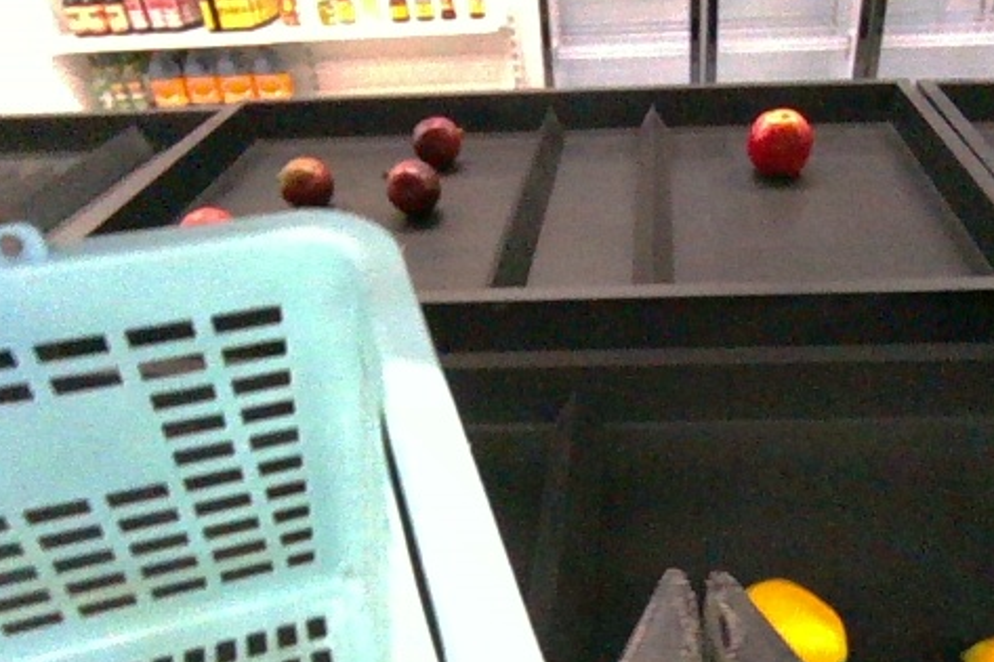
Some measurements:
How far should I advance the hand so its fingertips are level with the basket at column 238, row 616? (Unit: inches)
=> 8.1 inches
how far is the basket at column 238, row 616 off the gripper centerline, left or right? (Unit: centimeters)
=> Left by 18.5 centimeters
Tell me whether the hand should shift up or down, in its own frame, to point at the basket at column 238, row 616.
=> Down
